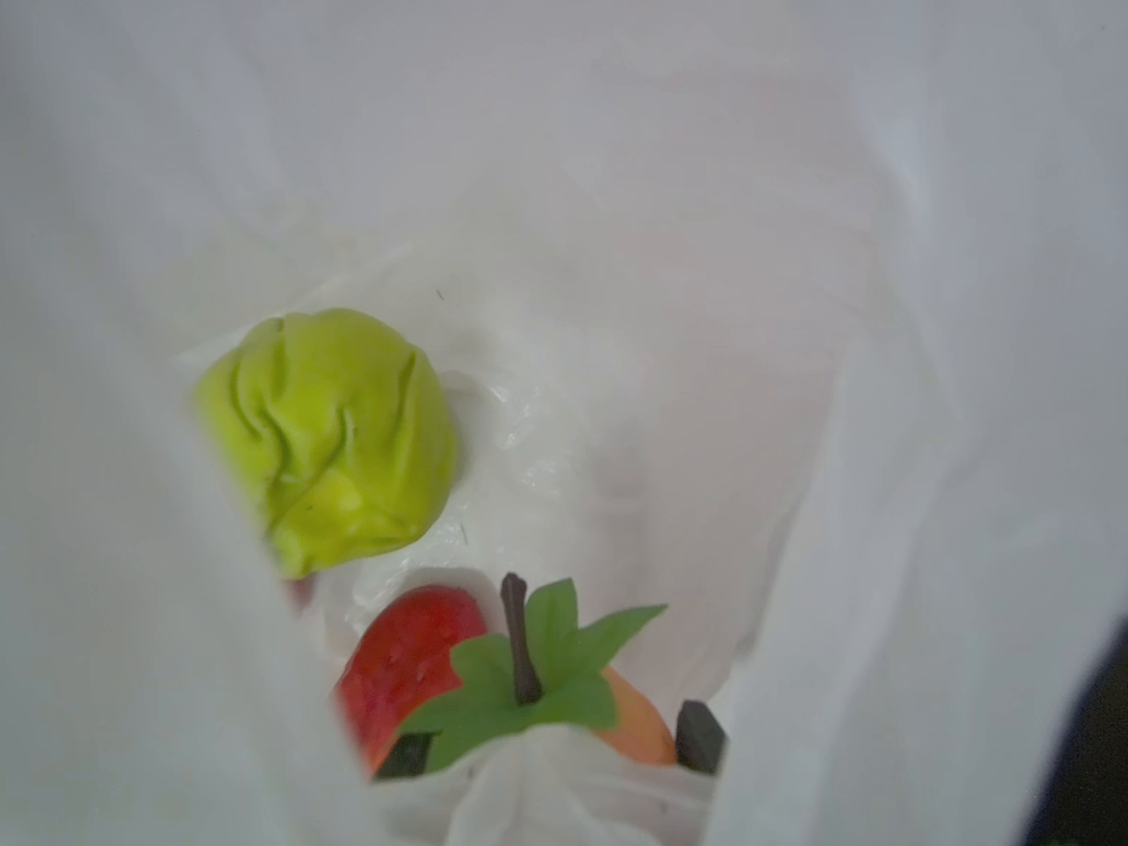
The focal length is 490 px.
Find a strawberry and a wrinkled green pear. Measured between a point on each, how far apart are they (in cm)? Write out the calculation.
Strawberry: at (409, 667), depth ≈ 14.7 cm
Wrinkled green pear: at (330, 437), depth ≈ 13.0 cm
Gap across the image ≈ 6.7 cm
Depth gap = 14.7 - 13.0 = 1.7 cm
Straight-line distance = sqrt(gap across the image^2 + depth gap^2) = sqrt(6.7^2 + 1.7^2) = 6.9 cm
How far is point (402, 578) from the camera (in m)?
0.16
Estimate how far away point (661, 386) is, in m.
0.15
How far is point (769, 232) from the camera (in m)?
0.15
